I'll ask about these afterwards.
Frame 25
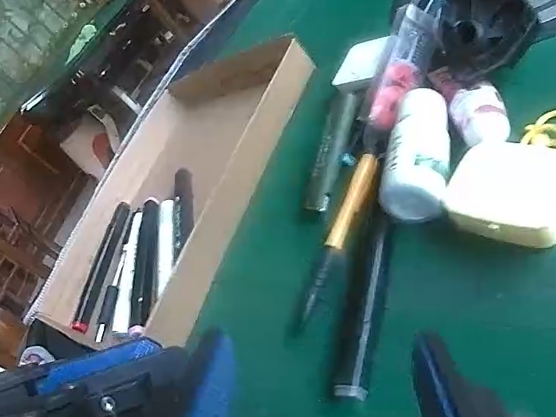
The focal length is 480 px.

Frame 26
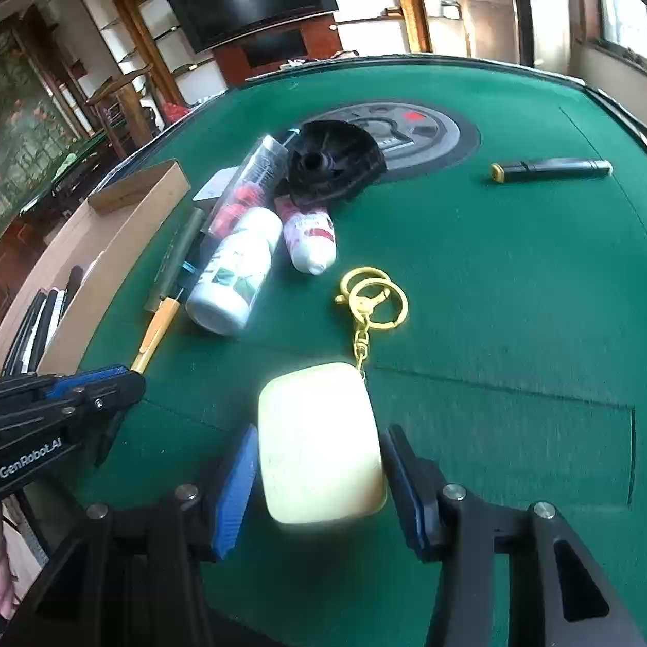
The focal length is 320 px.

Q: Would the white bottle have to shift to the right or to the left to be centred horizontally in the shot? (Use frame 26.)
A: right
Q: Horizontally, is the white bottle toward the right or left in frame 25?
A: right
